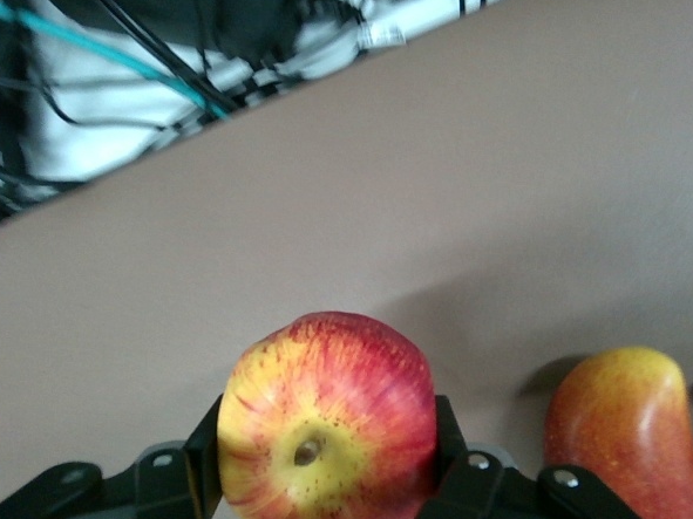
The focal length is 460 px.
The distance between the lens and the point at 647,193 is 9.6 in.
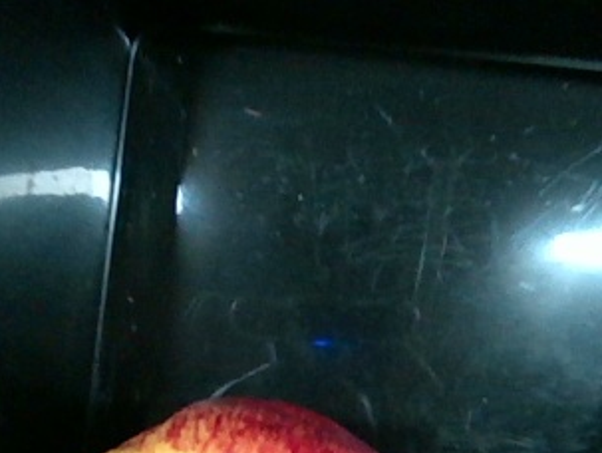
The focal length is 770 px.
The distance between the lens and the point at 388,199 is 8.6 in.
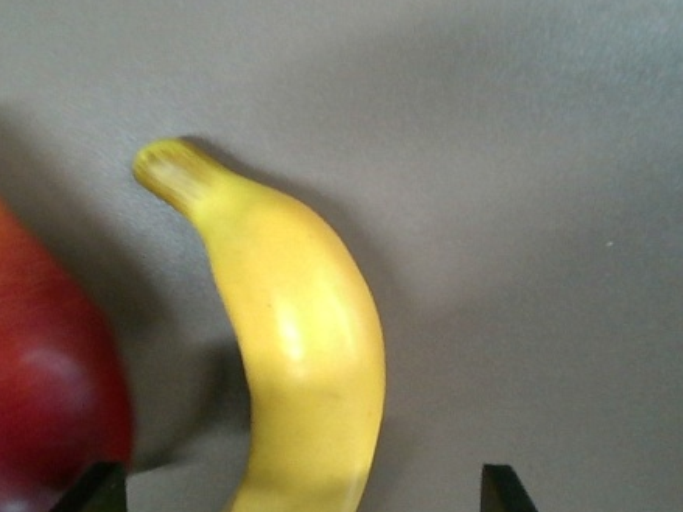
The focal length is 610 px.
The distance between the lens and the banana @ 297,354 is 6.0 in.
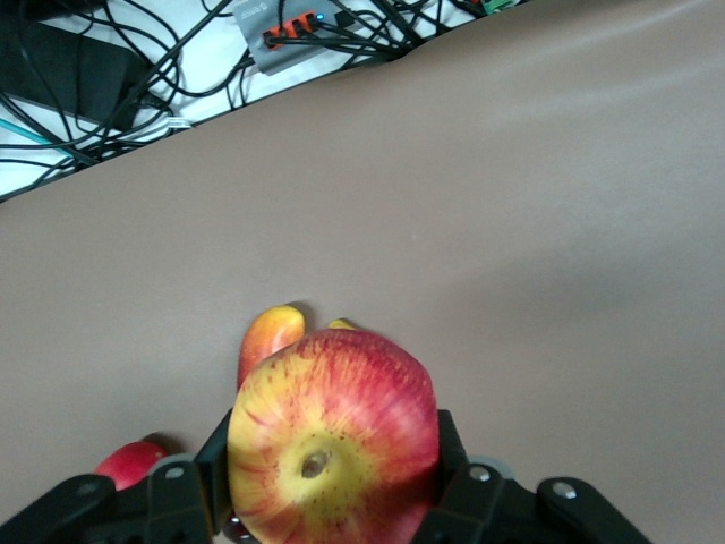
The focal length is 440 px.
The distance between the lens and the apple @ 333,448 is 4.7 in.
